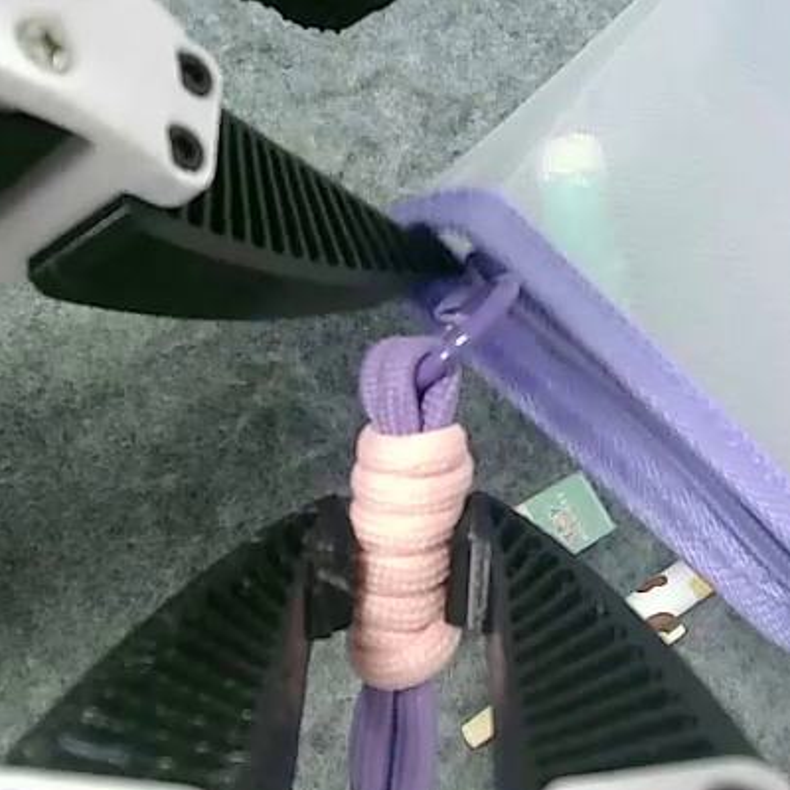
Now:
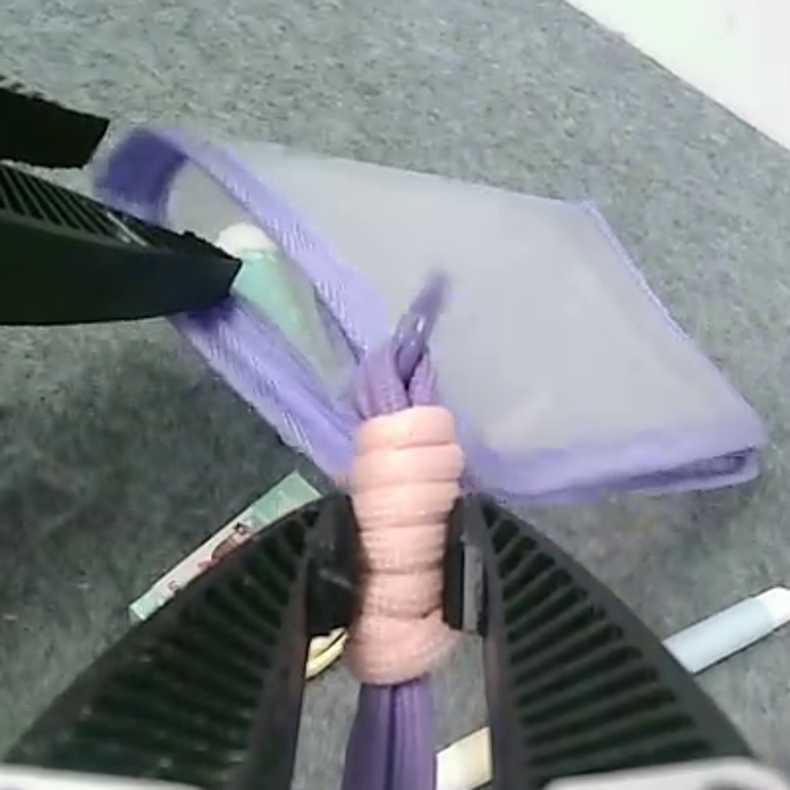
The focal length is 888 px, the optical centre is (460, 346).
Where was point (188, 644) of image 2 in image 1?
on the gripper
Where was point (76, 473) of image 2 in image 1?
[337, 402]
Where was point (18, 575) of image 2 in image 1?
[259, 508]
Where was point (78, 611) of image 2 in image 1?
hidden
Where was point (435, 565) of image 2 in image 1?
moved
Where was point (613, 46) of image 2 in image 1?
out of view
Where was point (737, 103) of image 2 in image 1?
out of view
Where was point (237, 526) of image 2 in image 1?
hidden
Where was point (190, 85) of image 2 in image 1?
out of view
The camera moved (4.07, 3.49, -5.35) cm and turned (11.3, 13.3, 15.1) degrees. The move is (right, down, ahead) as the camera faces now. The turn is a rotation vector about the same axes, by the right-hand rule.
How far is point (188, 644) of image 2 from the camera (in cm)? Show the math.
In image 1: it moves with the camera, so can't triangulate
Depth by eye ~ 9.1 cm
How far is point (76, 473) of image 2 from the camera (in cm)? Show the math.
In image 1: (337, 402)
Lens distortion: small
With the camera's turn undone = (337, 402) rotated by (-11.3, -13.3, -15.1) degrees = (155, 653)
Parallax in y = 653 - 473 = 180 px
Pixels from centre = 653 - 346 = 307 px
Depth = (focal length * move down - pixels from centre * move ahead) / parallax = (888 * 3.49 - 307 * (-5.35)) / 180 = (3099.12 - (-1642.45)) / 180 = 4741.57 / 180 = 26.3 cm
